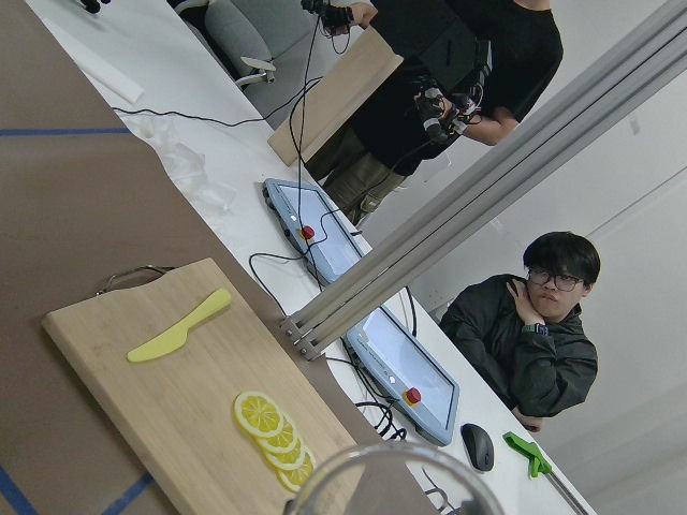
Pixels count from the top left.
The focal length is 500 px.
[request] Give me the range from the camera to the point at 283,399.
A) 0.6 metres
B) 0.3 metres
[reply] A)
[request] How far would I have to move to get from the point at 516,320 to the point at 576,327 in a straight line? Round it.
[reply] 0.2 metres
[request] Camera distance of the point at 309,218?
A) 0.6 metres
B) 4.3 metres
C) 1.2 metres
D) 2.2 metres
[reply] C)
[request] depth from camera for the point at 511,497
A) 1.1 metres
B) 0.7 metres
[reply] A)
